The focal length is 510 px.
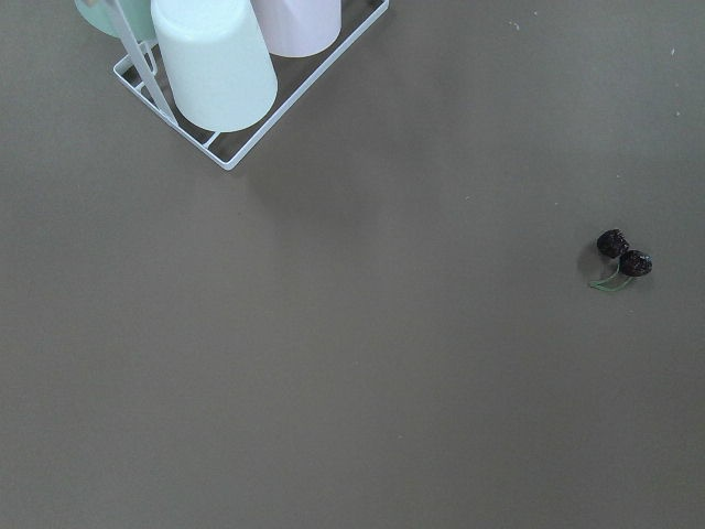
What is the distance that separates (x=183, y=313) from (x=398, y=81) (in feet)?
0.94

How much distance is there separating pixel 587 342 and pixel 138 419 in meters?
0.38

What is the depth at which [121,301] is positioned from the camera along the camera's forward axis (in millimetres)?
418

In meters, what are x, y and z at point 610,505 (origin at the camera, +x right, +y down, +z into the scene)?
(0.215, 0.198, 0.425)

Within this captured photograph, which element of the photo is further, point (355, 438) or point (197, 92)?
point (355, 438)

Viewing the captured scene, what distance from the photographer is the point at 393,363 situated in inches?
16.92

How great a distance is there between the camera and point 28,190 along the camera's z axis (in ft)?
1.40

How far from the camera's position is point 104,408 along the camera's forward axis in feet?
1.32

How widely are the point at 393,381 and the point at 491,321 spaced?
101 millimetres

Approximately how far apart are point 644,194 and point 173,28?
42.8 cm

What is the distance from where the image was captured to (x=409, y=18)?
49.3 cm

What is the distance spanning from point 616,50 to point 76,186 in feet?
1.72

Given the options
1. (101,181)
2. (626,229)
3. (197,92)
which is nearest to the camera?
(197,92)

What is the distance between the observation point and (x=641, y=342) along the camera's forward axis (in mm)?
454

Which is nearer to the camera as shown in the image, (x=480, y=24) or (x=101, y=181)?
(x=101, y=181)

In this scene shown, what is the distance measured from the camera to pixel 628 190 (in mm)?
482

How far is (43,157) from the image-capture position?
1.423ft

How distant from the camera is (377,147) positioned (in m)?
0.47

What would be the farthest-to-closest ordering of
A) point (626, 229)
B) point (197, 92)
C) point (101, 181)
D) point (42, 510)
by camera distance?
point (626, 229)
point (101, 181)
point (42, 510)
point (197, 92)

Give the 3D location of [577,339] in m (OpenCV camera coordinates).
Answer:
(0.197, 0.064, 0.449)

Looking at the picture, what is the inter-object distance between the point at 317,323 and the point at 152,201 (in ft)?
0.57

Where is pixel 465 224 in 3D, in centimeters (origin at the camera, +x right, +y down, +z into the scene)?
(10.1, -3.9, 45.9)
